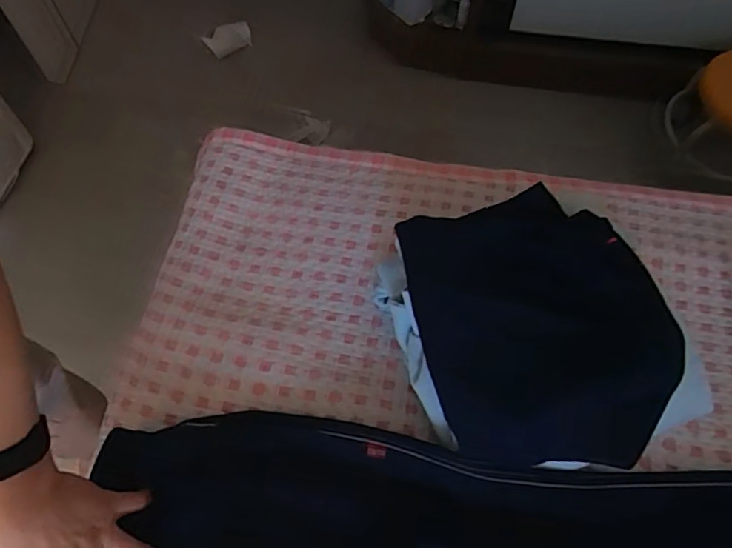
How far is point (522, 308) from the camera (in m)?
0.485
